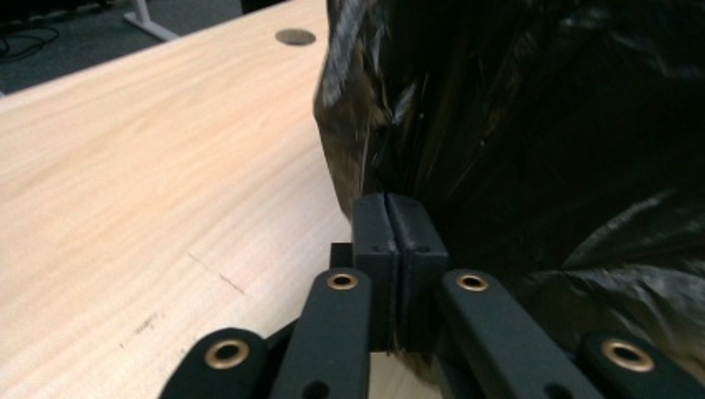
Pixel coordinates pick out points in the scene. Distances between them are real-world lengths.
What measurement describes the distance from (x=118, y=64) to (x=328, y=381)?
417 mm

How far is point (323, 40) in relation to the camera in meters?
0.445

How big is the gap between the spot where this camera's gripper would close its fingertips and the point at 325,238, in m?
0.132

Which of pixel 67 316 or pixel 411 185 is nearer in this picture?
pixel 411 185

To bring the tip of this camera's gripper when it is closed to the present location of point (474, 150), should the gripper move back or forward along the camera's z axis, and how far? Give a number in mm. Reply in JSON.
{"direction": "back", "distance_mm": 21}

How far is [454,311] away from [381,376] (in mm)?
140

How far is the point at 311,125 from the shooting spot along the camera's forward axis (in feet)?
1.062

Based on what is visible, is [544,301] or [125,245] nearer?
[544,301]

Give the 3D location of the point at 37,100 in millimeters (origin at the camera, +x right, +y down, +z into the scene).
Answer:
(-269, -85, 306)

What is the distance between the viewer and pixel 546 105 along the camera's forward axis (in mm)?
100

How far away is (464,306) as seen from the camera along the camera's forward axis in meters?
0.065

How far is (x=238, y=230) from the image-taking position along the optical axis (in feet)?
0.780

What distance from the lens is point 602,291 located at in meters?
0.088

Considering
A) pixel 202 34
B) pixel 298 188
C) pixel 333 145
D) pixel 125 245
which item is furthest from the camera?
pixel 202 34

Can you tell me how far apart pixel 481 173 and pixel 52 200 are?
274 millimetres

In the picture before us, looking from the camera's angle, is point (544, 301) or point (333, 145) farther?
point (333, 145)

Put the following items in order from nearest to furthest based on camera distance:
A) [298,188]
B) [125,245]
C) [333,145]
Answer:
[333,145]
[125,245]
[298,188]

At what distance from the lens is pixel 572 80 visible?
3.71 inches

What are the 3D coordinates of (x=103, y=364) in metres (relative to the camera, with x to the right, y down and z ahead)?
(-0.122, 0.081, 0.175)

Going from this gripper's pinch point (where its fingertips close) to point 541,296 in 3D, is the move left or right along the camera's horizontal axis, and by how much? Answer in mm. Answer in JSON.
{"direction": "right", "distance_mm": 41}

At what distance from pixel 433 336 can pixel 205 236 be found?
18.8cm

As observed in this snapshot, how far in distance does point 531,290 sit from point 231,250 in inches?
7.09

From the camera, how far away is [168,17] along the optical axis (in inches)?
76.30

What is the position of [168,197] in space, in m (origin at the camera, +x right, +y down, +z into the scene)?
(-0.128, -0.002, 0.251)

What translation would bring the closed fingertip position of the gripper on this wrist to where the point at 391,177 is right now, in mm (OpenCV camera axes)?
(2, -14, -3)

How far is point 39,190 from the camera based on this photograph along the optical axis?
0.242m

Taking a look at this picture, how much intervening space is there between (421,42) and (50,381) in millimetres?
216
